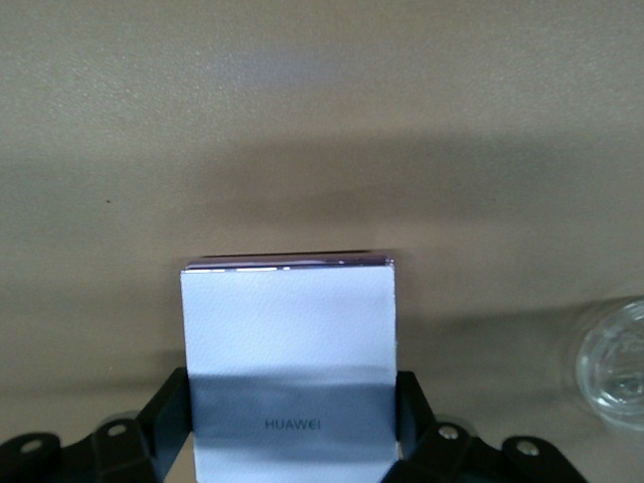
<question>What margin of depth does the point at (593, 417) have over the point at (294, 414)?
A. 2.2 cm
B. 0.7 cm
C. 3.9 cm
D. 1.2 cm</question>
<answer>C.</answer>
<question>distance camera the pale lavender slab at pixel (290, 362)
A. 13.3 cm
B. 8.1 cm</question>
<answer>A.</answer>
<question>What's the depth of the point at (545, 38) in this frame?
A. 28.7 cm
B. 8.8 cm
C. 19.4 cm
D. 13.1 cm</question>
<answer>D.</answer>
